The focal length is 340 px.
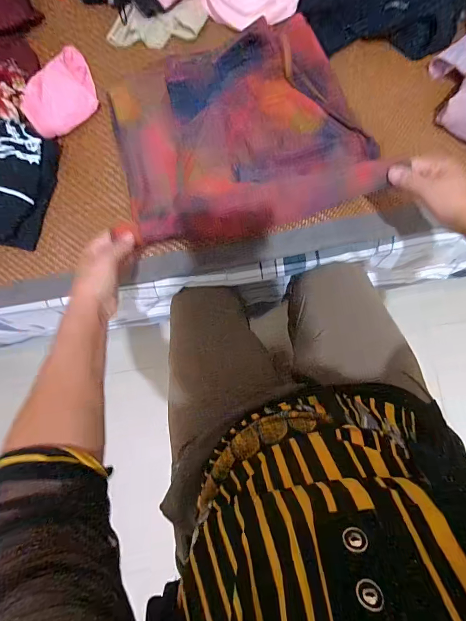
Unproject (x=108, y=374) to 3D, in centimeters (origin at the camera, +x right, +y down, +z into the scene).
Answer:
(-36.7, 19.0, 99.0)

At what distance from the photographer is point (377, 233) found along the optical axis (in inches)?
21.74

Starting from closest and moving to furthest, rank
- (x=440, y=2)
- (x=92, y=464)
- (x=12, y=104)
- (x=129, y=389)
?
(x=92, y=464)
(x=440, y=2)
(x=12, y=104)
(x=129, y=389)

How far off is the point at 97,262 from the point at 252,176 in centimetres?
28.9

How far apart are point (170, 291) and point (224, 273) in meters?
0.106

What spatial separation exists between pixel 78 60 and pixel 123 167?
0.736 feet

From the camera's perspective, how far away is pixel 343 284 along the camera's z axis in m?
0.585

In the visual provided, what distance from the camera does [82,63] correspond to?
1.991ft

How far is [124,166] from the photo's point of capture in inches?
23.13

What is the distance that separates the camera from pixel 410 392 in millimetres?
481

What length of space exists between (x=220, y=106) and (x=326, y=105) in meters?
0.174

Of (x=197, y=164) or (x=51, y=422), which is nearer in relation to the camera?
(x=51, y=422)

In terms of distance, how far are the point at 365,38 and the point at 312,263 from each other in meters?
0.387

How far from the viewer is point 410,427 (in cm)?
42.9

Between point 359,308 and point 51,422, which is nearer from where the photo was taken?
point 51,422

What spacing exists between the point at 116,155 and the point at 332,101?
1.232 feet

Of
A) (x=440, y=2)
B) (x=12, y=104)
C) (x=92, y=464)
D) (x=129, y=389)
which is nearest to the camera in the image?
(x=92, y=464)

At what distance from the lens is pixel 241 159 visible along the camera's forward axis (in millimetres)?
551

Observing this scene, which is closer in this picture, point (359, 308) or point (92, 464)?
point (92, 464)

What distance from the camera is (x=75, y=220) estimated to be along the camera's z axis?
0.591m

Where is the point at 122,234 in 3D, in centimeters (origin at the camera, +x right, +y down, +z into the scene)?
(-14.2, -9.7, 43.0)

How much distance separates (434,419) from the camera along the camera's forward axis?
45.8 centimetres

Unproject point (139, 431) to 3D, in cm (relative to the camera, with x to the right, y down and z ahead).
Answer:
(-28.4, 36.7, 101.8)
